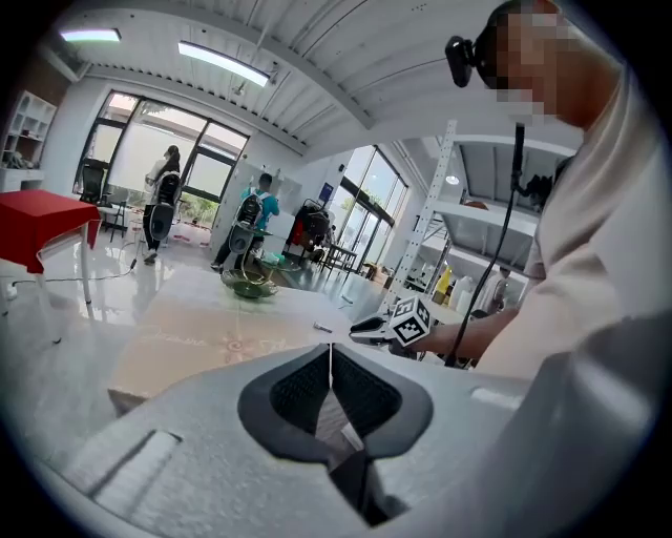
Any idea how far the spot at pixel x=227, y=289 is from the spot at pixel x=315, y=226? Answer in m.

2.97 metres

Which one is deeper in the image, the spot at pixel x=290, y=132 or the spot at pixel x=227, y=289?

The spot at pixel x=290, y=132

How far does the spot at pixel x=315, y=226 lie from the point of view of this shot? Answer in m.

3.38 metres

